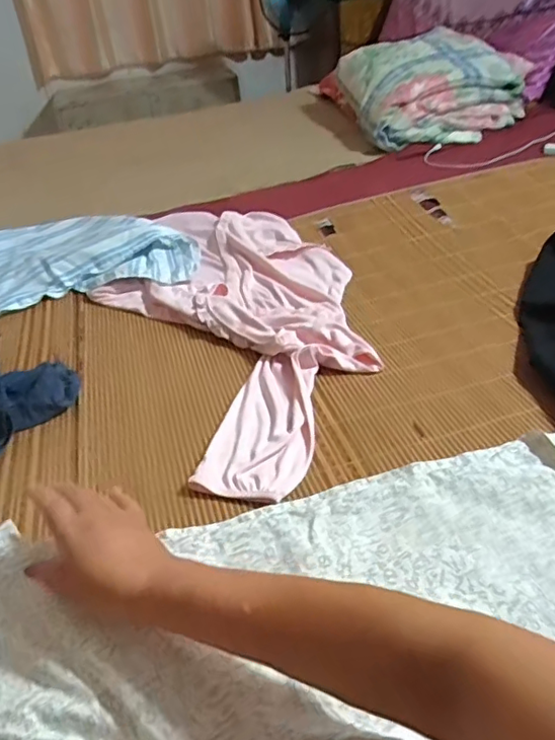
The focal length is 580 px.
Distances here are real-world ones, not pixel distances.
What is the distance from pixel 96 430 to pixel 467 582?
0.462 metres

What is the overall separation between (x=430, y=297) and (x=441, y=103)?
827mm

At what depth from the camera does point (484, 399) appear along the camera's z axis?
698 millimetres

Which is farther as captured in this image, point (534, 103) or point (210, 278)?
point (534, 103)

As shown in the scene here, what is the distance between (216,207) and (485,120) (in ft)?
2.657

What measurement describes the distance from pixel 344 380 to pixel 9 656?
0.479m

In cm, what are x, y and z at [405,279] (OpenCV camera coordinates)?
(22.9, -16.2, 103.8)

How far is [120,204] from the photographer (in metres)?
1.733

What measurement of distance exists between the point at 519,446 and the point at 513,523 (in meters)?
0.111

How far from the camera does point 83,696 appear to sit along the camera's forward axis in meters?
0.427

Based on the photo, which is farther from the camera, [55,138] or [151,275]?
[55,138]

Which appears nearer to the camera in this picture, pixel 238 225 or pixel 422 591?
pixel 422 591

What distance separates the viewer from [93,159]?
5.922ft

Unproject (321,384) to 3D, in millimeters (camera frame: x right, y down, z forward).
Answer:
(58, 19, 766)

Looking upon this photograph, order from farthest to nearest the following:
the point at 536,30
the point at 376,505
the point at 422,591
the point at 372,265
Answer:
the point at 536,30, the point at 372,265, the point at 376,505, the point at 422,591

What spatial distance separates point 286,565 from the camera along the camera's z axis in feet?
1.715

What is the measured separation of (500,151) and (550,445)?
1127 millimetres

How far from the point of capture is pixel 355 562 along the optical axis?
527mm

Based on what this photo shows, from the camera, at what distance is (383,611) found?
34.1cm

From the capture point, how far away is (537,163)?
1.386 meters

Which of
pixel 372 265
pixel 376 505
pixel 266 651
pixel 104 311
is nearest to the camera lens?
pixel 266 651

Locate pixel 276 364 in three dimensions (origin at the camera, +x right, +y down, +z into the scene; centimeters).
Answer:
(-0.1, -0.8, 80.0)

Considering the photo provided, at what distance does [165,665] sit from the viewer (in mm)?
439
